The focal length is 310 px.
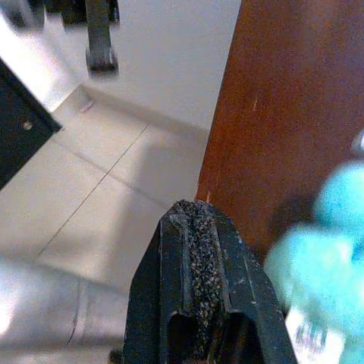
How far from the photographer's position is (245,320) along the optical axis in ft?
0.21

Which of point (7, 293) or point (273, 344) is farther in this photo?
point (7, 293)

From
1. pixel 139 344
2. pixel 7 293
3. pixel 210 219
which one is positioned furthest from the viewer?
pixel 7 293

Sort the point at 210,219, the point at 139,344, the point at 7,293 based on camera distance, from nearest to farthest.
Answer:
the point at 139,344 → the point at 210,219 → the point at 7,293

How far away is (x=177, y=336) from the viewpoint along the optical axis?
0.06 meters

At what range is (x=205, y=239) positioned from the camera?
8.2cm

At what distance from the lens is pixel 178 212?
9.3 centimetres

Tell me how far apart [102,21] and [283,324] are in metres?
0.17

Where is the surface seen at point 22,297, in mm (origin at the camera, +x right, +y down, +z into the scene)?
(-160, 116, 301)

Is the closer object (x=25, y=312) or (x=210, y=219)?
(x=210, y=219)

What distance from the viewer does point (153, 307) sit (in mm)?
65

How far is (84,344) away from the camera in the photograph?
0.36 metres

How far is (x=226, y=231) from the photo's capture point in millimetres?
85

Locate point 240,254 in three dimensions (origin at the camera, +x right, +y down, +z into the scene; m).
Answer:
(0.015, 0.018, 0.078)

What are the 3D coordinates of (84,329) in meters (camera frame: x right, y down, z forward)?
(-0.116, 0.175, 0.358)

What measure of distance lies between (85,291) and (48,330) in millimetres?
68

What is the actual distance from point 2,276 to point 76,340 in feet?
0.39

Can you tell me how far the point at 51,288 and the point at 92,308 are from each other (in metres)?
0.07

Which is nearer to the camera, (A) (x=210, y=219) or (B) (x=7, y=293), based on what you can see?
(A) (x=210, y=219)

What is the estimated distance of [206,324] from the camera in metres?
0.06

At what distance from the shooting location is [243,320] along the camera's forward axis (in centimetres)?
6.4
